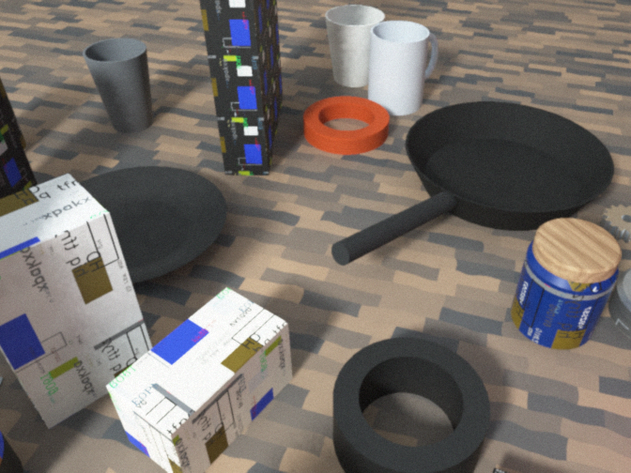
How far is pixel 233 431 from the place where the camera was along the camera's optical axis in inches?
17.60

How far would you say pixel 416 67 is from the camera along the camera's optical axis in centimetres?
79.4

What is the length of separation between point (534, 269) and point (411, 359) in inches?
5.07

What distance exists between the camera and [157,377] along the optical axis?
0.414 meters

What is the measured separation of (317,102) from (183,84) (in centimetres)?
23.4

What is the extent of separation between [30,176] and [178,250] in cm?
18.3

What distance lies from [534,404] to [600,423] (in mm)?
51

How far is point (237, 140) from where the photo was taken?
694 mm

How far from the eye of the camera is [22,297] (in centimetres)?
39.4

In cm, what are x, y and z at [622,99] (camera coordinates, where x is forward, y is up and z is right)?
(86.5, 20.9, 46.5)

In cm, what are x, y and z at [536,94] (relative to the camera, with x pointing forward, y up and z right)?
(88.0, 21.8, 33.8)

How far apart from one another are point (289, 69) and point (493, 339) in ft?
1.968

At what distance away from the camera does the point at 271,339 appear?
0.439 meters

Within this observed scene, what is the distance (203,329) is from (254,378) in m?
0.053

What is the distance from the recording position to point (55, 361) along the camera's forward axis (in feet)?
1.440

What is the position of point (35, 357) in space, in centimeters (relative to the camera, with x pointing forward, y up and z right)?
(42.5, -8.5, -19.7)

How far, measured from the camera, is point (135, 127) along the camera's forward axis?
804mm

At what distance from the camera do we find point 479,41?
3.396 feet

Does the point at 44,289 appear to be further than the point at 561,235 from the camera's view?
No
